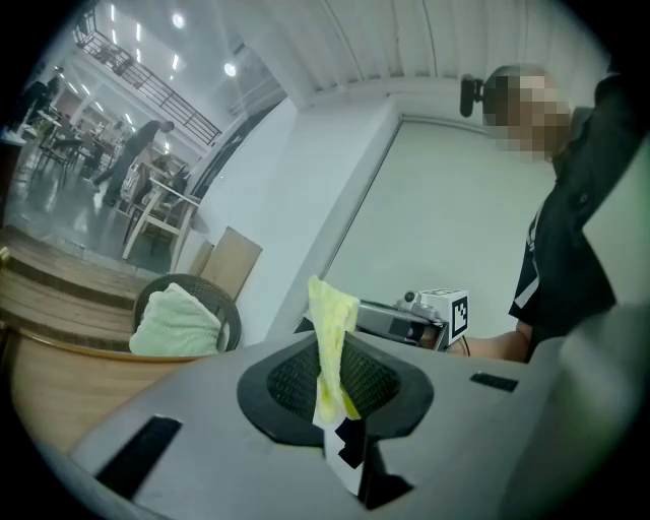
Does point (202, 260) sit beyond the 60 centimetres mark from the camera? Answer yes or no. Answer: Yes.
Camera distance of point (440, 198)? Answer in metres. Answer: Approximately 0.749 metres.
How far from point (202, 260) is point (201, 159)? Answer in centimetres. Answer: About 533.7 centimetres apart.
